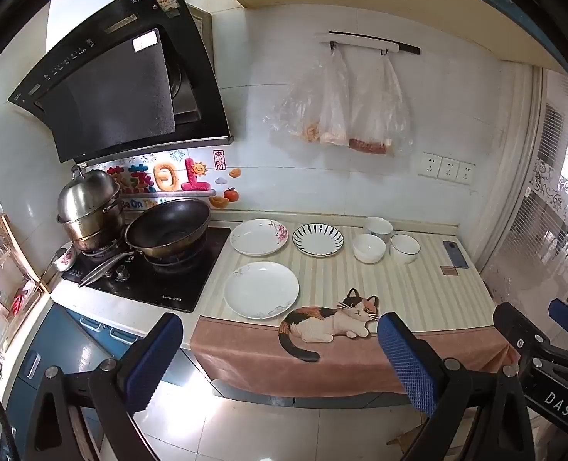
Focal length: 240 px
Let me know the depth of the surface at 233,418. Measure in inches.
The camera is 36.4 in from the surface at 233,418.

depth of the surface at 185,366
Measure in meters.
I'd say 0.709 m.

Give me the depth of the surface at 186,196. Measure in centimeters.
Roughly 95.6 cm from the viewpoint.

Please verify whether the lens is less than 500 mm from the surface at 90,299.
no

